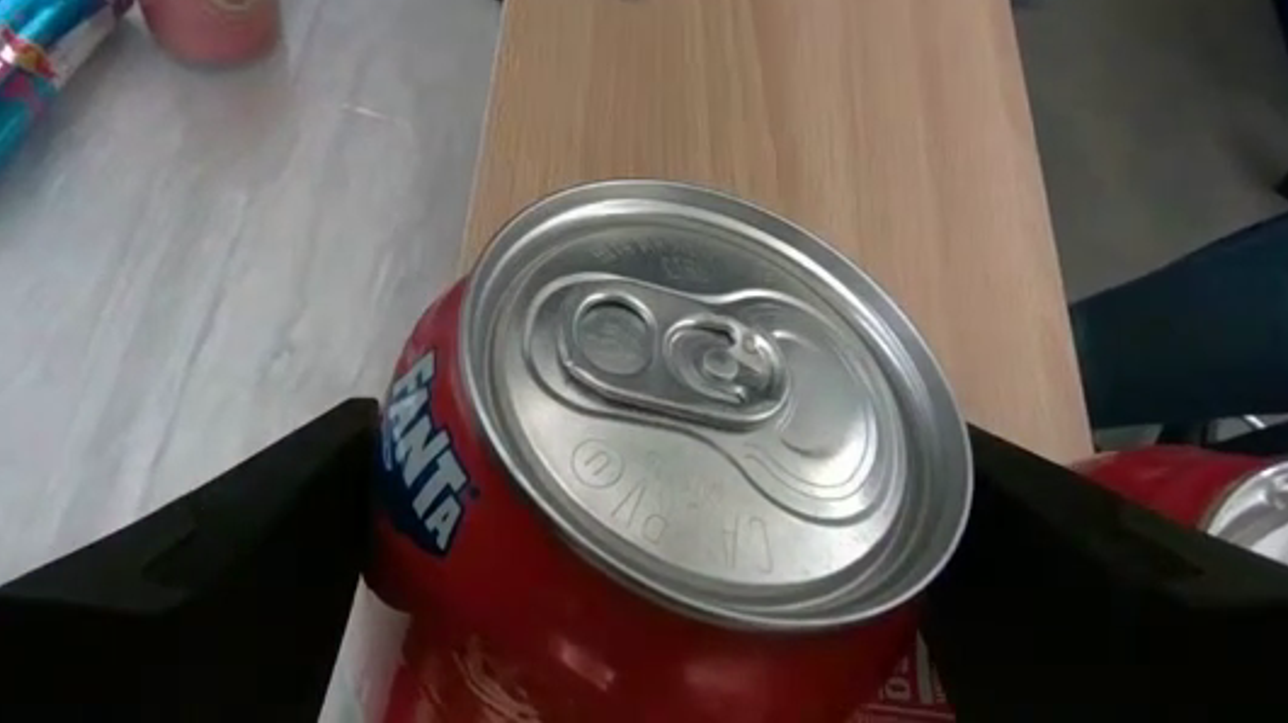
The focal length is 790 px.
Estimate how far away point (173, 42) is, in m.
0.381
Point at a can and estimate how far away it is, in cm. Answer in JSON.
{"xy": [687, 467], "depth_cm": 7.6}
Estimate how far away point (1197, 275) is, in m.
0.614
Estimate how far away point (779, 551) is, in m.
0.073
